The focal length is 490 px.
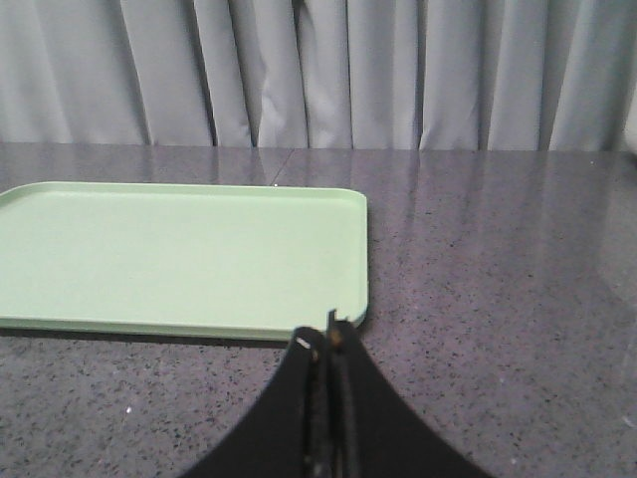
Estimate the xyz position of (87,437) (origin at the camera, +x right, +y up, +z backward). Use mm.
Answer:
(-104, -96, -226)

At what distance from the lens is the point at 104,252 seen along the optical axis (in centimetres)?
40.3

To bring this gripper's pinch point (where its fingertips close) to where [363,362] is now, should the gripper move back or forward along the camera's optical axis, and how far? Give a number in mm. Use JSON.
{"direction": "back", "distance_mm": 24}

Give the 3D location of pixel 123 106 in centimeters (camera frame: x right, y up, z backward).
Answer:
(-30.2, 19.1, -77.8)

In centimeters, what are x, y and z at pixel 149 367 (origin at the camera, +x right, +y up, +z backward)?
(-9.1, -7.7, -27.1)

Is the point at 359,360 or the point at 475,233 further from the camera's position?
the point at 475,233

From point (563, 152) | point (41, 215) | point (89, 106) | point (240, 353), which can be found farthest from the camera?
point (89, 106)

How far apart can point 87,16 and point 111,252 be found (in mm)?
495

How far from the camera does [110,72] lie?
29.84 inches

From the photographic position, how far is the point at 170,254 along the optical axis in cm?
39.9

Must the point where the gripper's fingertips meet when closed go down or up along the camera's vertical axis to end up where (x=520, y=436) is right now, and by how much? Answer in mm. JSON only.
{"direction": "down", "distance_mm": 62}

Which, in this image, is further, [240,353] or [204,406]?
[240,353]

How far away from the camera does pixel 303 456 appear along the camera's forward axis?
0.065 meters

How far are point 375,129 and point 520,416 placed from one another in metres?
0.557

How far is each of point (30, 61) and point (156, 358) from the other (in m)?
0.684

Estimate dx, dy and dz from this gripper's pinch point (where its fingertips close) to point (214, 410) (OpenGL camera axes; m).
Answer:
(-0.052, -0.057, -0.124)

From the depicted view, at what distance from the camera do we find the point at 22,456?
0.216m

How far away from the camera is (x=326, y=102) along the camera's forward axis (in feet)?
2.423

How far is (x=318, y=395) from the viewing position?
3.28 inches

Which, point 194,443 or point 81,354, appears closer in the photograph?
point 194,443

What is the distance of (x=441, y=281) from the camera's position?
1.174ft

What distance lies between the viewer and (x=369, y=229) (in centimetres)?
45.3

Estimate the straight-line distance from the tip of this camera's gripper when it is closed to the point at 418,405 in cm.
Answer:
14.5

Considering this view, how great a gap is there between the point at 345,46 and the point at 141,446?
61.0 centimetres

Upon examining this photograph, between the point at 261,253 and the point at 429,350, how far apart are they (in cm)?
17.0

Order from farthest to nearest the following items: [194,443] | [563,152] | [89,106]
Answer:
[89,106] → [563,152] → [194,443]

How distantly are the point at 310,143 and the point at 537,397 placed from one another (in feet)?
1.911
